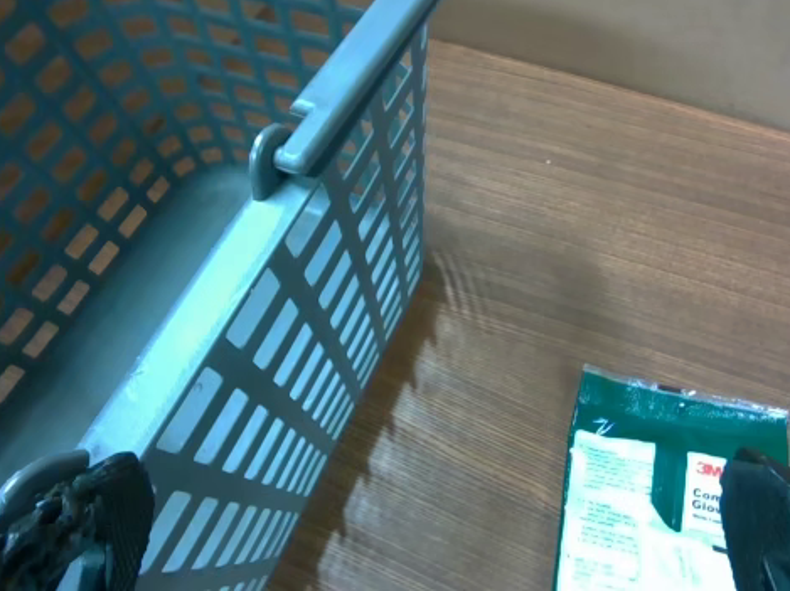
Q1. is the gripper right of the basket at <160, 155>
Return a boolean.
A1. True

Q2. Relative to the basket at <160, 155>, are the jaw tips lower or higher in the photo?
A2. Lower

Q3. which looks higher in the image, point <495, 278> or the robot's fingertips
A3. Point <495, 278>

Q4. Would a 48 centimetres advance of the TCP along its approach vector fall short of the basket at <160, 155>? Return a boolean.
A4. False

